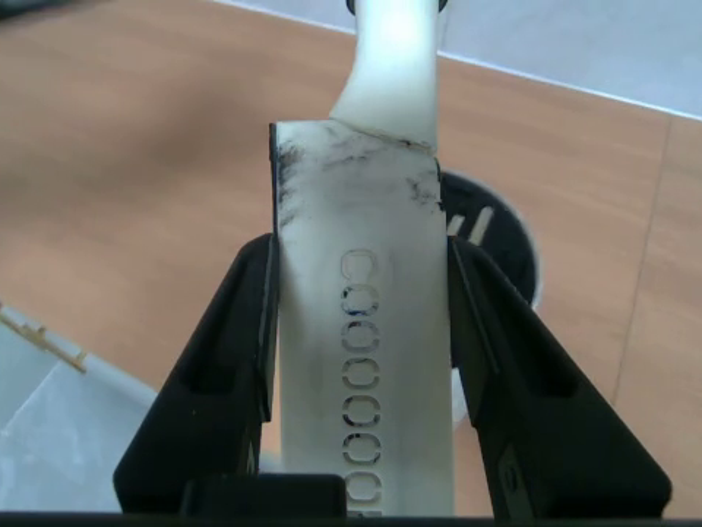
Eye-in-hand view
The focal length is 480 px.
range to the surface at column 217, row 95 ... 28.3 inches
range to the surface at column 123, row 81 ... 29.8 inches
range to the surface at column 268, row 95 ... 28.1 inches
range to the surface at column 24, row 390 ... 49.1 inches
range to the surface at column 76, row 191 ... 24.2 inches
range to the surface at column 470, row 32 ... 26.1 inches
